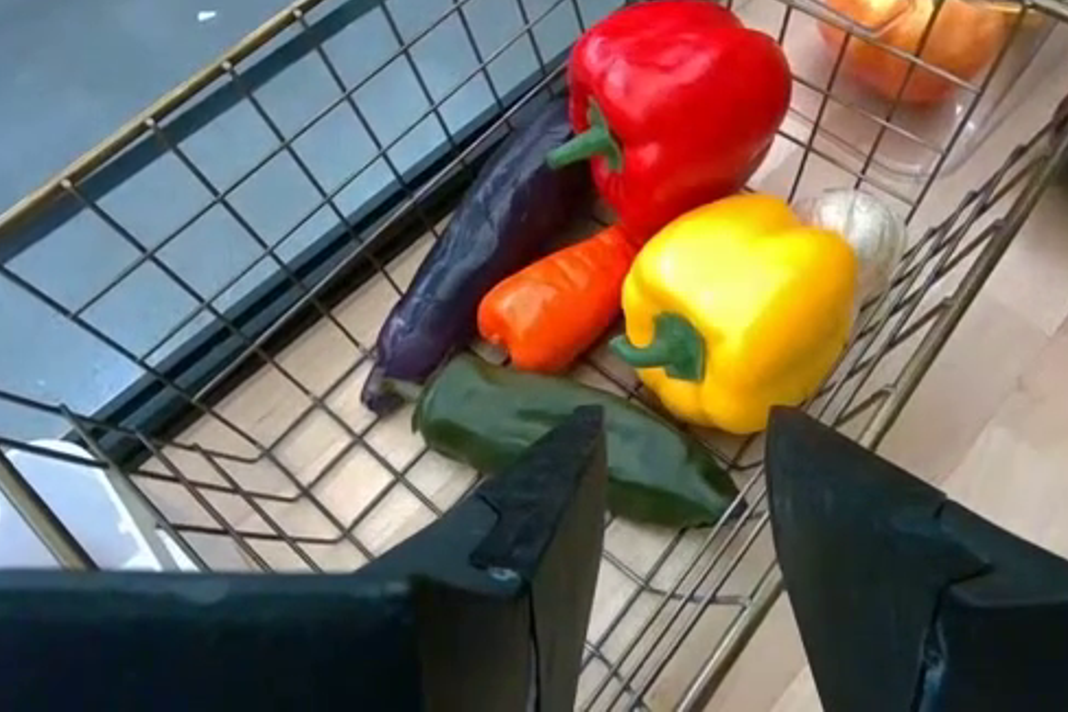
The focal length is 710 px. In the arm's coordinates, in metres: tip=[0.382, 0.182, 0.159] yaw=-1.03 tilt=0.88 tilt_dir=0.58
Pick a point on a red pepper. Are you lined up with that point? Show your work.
Red pepper: at (675, 99)
Where the gripper would land if it went straight down: (667, 613)
Gap right in the picture ≈ 0.007 m
Gap up in the picture ≈ 0.152 m
Picture right, in the arm's axes = (cos(yaw), sin(yaw)) = (cos(-1.03), sin(-1.03)) = (0.515, -0.857)
Picture up, in the arm's axes = (-sin(yaw), cos(yaw)) = (0.857, 0.515)
Move = gap right × picture right + gap up × picture up = 0.007 × (0.515, -0.857) + 0.152 × (0.857, 0.515) = (0.134, 0.072) m
New position = tip + move = (0.382, 0.182) + (0.134, 0.072) = (0.516, 0.254) m
Distance to move = √(0.134² + 0.072²) = 0.152 m
Lined up (within 0.02 m)? 0.152 ≥ 0.02, so no
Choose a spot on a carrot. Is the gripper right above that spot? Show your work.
Carrot: at (554, 301)
Where the gripper would land if it went straight down: (667, 613)
Gap right in the picture ≈ -0.039 m
Gap up in the picture ≈ 0.106 m
Picture right, in the arm's axes = (cos(yaw), sin(yaw)) = (cos(-1.03), sin(-1.03)) = (0.515, -0.857)
Picture up, in the arm's axes = (-sin(yaw), cos(yaw)) = (0.857, 0.515)
Move = gap right × picture right + gap up × picture up = -0.039 × (0.515, -0.857) + 0.106 × (0.857, 0.515) = (0.071, 0.088) m
New position = tip + move = (0.382, 0.182) + (0.071, 0.088) = (0.453, 0.270) m
Distance to move = √(0.071² + 0.088²) = 0.113 m
Lined up (within 0.02 m)? 0.113 ≥ 0.02, so no
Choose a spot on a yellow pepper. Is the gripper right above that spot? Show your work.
Yellow pepper: at (751, 307)
Where the gripper would land if it went straight down: (667, 613)
Gap right in the picture ≈ 0.030 m
Gap up in the picture ≈ 0.080 m
Picture right, in the arm's axes = (cos(yaw), sin(yaw)) = (cos(-1.03), sin(-1.03)) = (0.515, -0.857)
Picture up, in the arm's axes = (-sin(yaw), cos(yaw)) = (0.857, 0.515)
Move = gap right × picture right + gap up × picture up = 0.030 × (0.515, -0.857) + 0.080 × (0.857, 0.515) = (0.084, 0.015) m
New position = tip + move = (0.382, 0.182) + (0.084, 0.015) = (0.466, 0.197) m
Distance to move = √(0.084² + 0.015²) = 0.085 m
Lined up (within 0.02 m)? 0.085 ≥ 0.02, so no
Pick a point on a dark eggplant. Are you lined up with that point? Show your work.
Dark eggplant: at (489, 231)
Where the gripper would land if it went straight down: (667, 613)
Gap right in the picture ≈ -0.067 m
Gap up in the picture ≈ 0.139 m
Picture right, in the arm's axes = (cos(yaw), sin(yaw)) = (cos(-1.03), sin(-1.03)) = (0.515, -0.857)
Picture up, in the arm's axes = (-sin(yaw), cos(yaw)) = (0.857, 0.515)
Move = gap right × picture right + gap up × picture up = -0.067 × (0.515, -0.857) + 0.139 × (0.857, 0.515) = (0.085, 0.129) m
New position = tip + move = (0.382, 0.182) + (0.085, 0.129) = (0.467, 0.311) m
Distance to move = √(0.085² + 0.129²) = 0.154 m
Lined up (within 0.02 m)? 0.154 ≥ 0.02, so no
